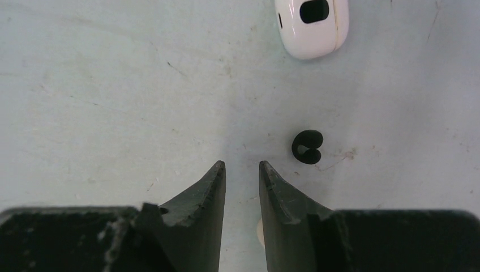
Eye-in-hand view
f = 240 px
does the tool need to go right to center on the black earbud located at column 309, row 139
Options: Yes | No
Yes

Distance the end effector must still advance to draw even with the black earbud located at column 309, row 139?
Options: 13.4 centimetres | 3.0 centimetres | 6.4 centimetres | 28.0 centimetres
3.0 centimetres

